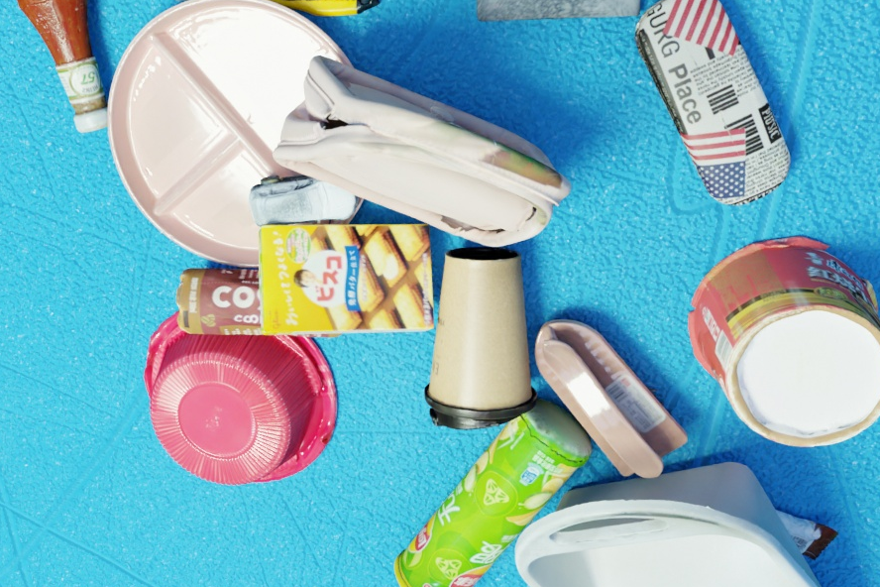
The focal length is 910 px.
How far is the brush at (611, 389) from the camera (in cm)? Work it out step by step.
Edges: (542, 326), (663, 467)
Real span across the line of sight: about 15.2 cm
Apparent span = sqrt((663 - 542)^2 + (467 - 326)^2) = 186 px
Depth = focal length * real span / apparent span = 910 * 15.2 / 186 = 74.4 cm
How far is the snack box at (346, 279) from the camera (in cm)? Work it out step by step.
Edges: (259, 279), (432, 279)
Real span across the line of sight: about 14.1 cm
Apparent span = 432 - 259 = 173 px
Depth = focal length * real span / apparent span = 910 * 14.1 / 173 = 74.2 cm
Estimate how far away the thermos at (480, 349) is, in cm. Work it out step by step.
Edges: (464, 247), (484, 427)
Real span across the line of sight: about 14.8 cm
Apparent span = sqrt((484 - 464)^2 + (427 - 247)^2) = 181 px
Depth = focal length * real span / apparent span = 910 * 14.8 / 181 = 74.4 cm
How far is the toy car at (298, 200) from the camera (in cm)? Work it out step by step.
Edges: (249, 204), (361, 200)
Real span across the line of sight: about 9.0 cm
Apparent span = sqrt((361 - 249)^2 + (204 - 200)^2) = 112 px
Depth = focal length * real span / apparent span = 910 * 9.0 / 112 = 73.1 cm
